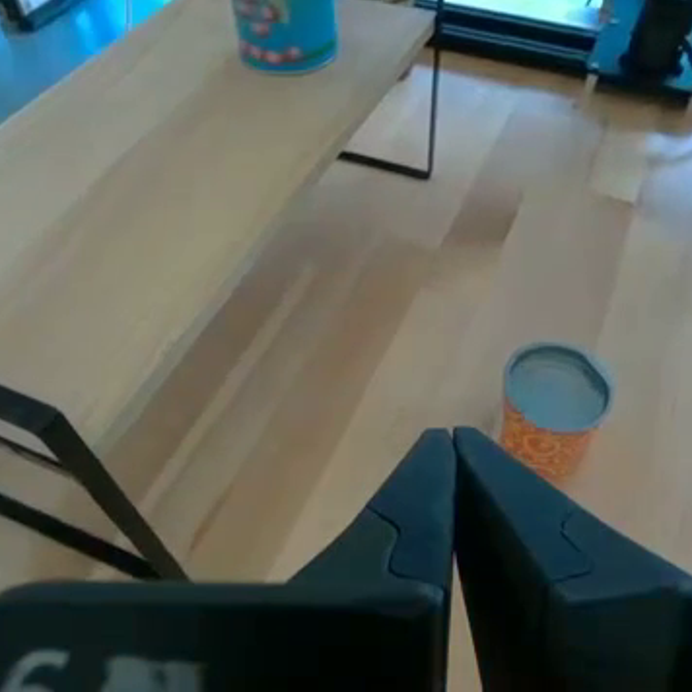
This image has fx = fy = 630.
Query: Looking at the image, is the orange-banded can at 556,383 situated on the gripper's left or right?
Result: The orange-banded can at 556,383? right.
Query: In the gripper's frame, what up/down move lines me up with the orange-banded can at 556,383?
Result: The gripper should go 0.095 m down.
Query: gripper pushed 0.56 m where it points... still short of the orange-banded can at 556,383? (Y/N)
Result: N
